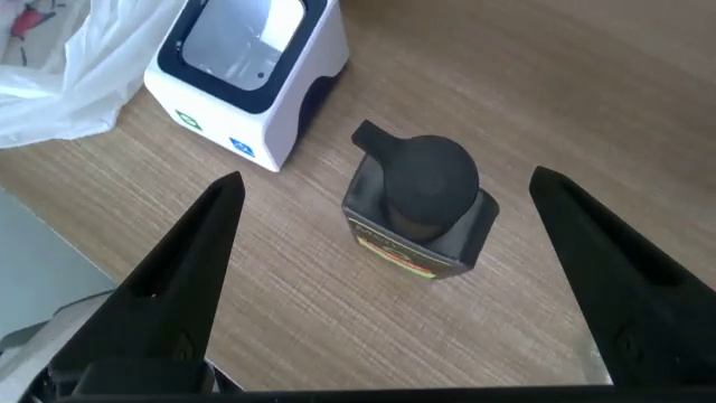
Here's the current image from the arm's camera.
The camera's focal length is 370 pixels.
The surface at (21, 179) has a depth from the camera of 27.2 centimeters.
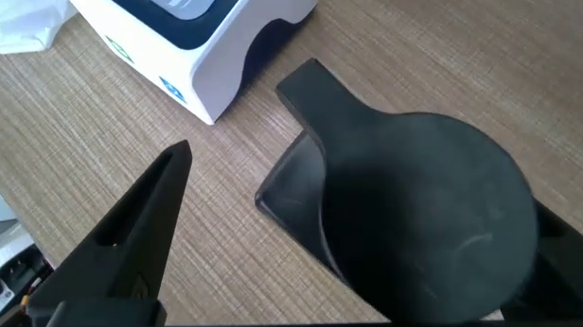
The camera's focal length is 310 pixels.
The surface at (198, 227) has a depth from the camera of 17.8 centimeters.
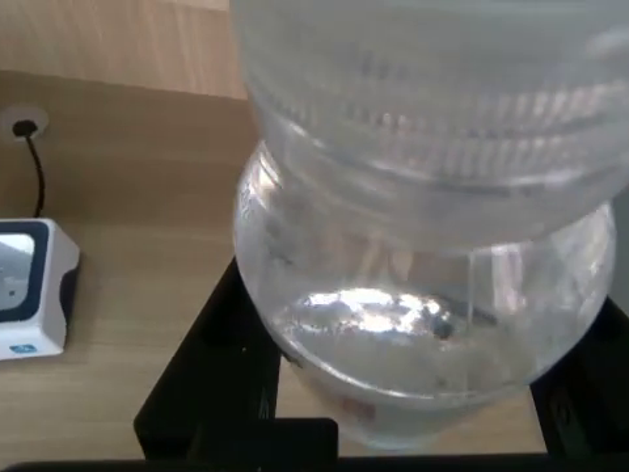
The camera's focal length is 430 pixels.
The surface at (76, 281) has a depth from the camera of 38.4 centimeters.
